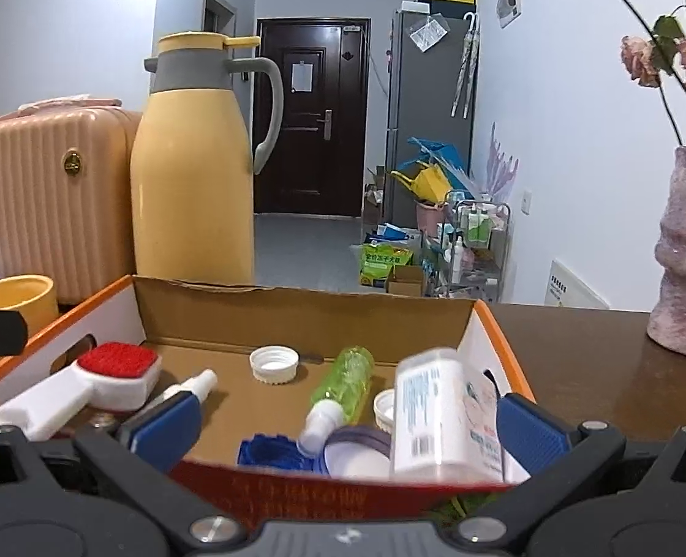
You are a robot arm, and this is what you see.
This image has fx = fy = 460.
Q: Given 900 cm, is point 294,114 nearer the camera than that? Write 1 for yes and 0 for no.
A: 1
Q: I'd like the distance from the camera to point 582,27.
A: In this image, the depth of point 582,27 is roughly 113.3 cm.
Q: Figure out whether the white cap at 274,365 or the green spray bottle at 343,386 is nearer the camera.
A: Comparing how far the green spray bottle at 343,386 and the white cap at 274,365 are from the camera, the nearer is the green spray bottle.
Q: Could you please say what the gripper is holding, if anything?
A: Nothing
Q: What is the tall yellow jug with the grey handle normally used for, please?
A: It is normally used for keeping drinks or water hot and pouring them.
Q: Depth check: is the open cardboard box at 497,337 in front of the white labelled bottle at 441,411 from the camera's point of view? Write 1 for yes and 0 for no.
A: 0
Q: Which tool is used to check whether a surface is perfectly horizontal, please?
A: A spirit level
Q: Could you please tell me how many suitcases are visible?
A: One suitcase
